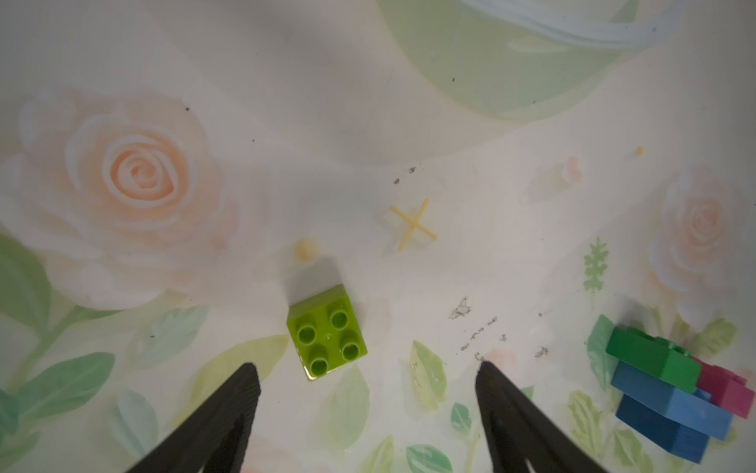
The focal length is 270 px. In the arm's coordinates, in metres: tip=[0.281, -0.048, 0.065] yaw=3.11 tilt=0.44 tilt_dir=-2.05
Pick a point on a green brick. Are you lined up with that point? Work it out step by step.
Green brick: pixel (321, 322)
Going straight down, the gripper lands at: (355, 332)
Gap right in the picture ~ -0.017 m
Gap up in the picture ~ 0.005 m
Picture right, in the arm's axes = (cos(yaw), sin(yaw)) = (cos(3.11), sin(3.11)) = (-1.000, 0.032)
Picture up, in the arm's axes = (-sin(yaw), cos(yaw)) = (-0.032, -1.000)
Move = gap right * picture right + gap up * picture up = -0.017 * (-1.000, 0.032) + 0.005 * (-0.032, -1.000) = (0.017, -0.006) m
New position = tip + move = (0.281, -0.048) + (0.017, -0.006) = (0.298, -0.054) m
Length of the move = sqrt(0.017**2 + (-0.006)**2) = 0.018 m
Lined up (within 0.02 m)? 0.018 < 0.02, so yes
